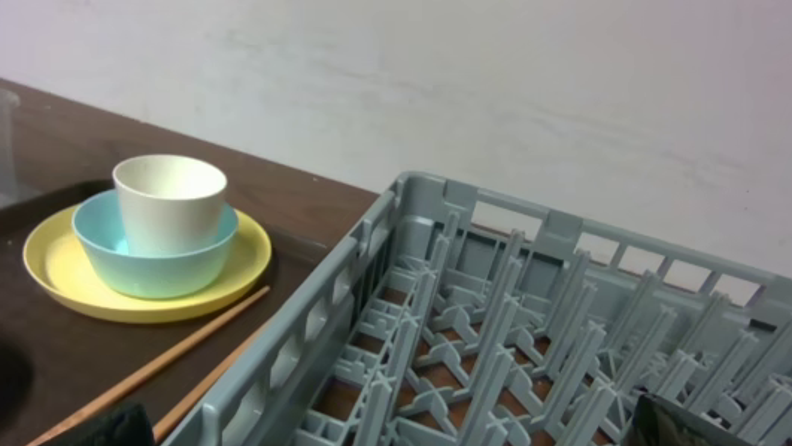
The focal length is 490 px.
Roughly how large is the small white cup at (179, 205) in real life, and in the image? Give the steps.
Physical size ≈ 6.8 cm
Edge pixels: (120, 205), (222, 205)
Apparent size = 222 - 120 = 102 px
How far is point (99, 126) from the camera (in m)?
0.66
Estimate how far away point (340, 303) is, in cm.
31.0
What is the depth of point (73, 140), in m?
0.60
